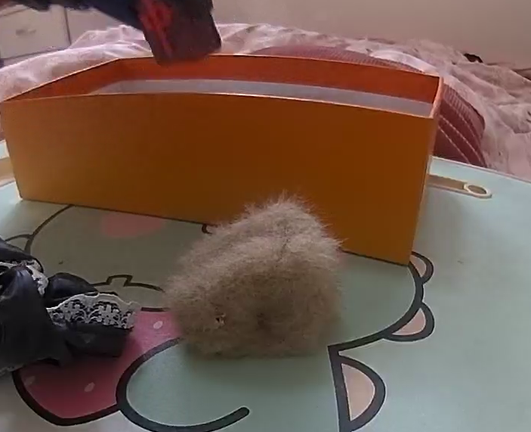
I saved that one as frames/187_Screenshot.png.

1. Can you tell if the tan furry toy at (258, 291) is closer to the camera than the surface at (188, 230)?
Yes.
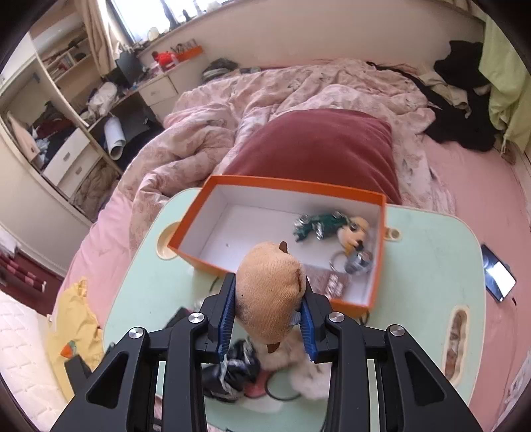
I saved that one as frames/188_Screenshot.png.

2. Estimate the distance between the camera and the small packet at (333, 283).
About 21.2 cm.
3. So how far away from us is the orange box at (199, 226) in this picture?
About 28.2 cm.
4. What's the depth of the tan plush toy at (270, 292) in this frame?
About 9.4 cm.
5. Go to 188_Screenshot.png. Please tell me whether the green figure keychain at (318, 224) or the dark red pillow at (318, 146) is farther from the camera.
The dark red pillow.
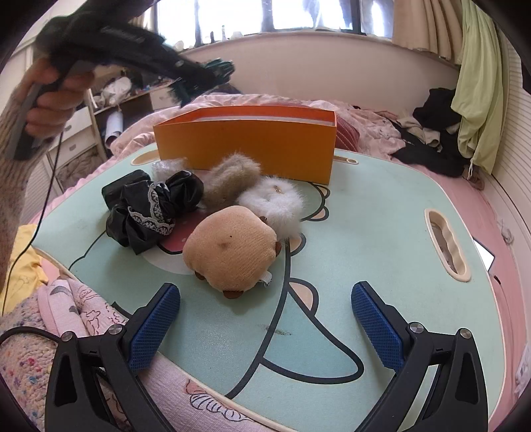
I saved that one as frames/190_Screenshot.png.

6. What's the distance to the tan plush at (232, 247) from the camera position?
About 10.7 cm.
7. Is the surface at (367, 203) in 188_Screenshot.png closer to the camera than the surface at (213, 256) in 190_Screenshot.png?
No.
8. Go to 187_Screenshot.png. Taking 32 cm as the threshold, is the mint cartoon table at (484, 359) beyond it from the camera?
No.
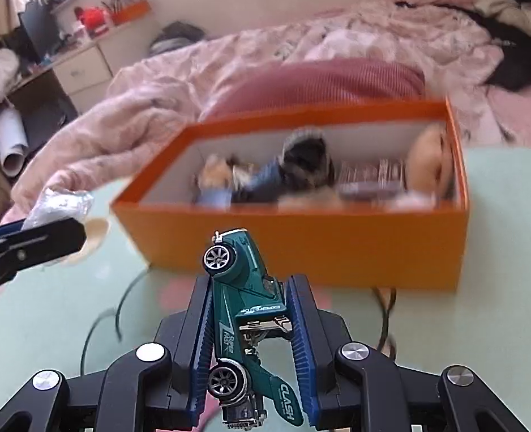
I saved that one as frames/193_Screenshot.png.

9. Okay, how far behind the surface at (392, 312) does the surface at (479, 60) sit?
About 41.4 cm.
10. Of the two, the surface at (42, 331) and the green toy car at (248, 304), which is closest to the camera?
The green toy car at (248, 304).
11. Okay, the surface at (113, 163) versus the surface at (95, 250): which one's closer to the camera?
The surface at (95, 250).
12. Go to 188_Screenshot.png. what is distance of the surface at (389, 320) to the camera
About 18.8 cm.
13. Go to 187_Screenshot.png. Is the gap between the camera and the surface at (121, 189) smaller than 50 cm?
Yes.
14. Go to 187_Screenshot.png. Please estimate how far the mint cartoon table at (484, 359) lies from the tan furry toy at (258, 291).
About 8.7 cm.
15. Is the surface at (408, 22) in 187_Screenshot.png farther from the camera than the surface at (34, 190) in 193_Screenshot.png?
Yes.
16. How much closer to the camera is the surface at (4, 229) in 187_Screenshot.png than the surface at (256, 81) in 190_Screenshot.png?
89.8 cm.
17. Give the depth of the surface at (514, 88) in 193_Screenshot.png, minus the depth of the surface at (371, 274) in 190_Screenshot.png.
41.5 cm.
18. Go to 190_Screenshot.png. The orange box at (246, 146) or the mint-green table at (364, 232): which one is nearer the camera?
The mint-green table.
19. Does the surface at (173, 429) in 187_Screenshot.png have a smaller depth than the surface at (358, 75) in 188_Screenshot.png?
Yes.
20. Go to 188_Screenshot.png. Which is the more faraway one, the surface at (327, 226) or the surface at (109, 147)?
The surface at (109, 147).
